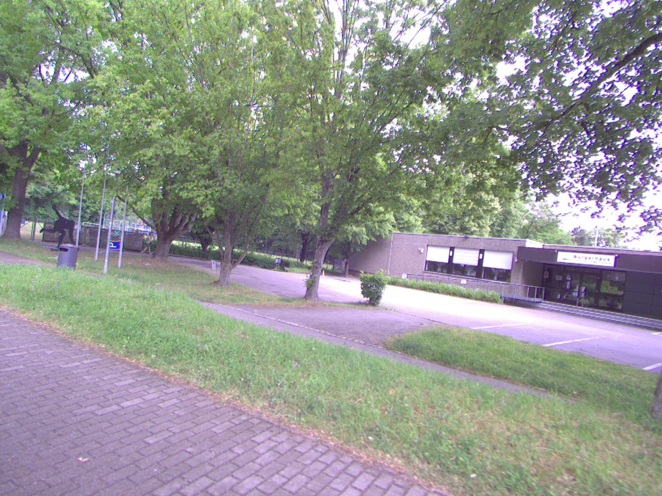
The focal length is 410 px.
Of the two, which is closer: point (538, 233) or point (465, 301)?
point (465, 301)

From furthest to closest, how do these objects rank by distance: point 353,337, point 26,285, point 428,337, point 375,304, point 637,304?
point 637,304, point 375,304, point 428,337, point 353,337, point 26,285

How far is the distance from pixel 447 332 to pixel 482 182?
16.4ft

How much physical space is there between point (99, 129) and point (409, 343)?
13220 mm

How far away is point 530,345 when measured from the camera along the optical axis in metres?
12.5

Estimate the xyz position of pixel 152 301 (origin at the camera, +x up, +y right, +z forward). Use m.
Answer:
(-0.81, -2.81, 6.32)

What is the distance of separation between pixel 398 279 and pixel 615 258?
49.0ft

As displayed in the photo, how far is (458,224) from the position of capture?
60901 mm

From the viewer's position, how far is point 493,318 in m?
19.1

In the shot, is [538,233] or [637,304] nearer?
[637,304]

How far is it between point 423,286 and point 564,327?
13.6 metres

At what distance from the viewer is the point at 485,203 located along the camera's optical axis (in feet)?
30.1

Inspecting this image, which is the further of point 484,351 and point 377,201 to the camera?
point 377,201

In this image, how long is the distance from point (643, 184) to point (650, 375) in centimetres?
527

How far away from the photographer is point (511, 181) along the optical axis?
903 centimetres

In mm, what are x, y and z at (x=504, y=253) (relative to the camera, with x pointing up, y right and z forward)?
(-415, 12318, 29352)

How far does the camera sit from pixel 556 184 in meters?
9.02

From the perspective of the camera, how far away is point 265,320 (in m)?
11.4

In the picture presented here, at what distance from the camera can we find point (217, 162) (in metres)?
15.1

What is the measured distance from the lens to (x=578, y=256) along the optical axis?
2492cm

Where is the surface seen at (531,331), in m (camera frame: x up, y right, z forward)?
(-3.15, 7.87, 16.12)

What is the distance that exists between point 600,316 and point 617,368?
51.7 feet

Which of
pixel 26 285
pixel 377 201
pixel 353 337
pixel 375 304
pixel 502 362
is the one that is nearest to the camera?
pixel 26 285
